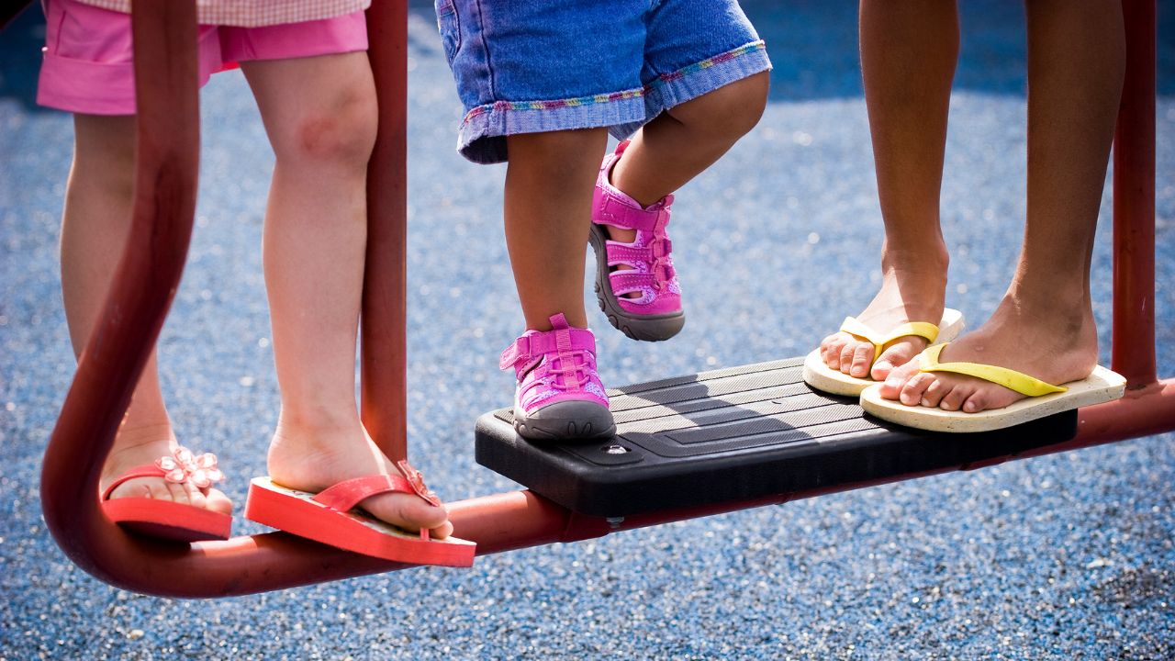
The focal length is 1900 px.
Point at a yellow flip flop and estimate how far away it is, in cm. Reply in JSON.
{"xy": [995, 418], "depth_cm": 129.4}
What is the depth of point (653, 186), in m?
1.450
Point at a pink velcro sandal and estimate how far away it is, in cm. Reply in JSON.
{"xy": [639, 260], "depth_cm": 145.5}
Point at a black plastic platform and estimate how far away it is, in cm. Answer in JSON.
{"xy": [734, 442], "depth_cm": 127.4}
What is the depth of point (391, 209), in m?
1.181
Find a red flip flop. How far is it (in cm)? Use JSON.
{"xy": [352, 520], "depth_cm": 116.2}
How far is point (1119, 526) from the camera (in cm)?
176.8
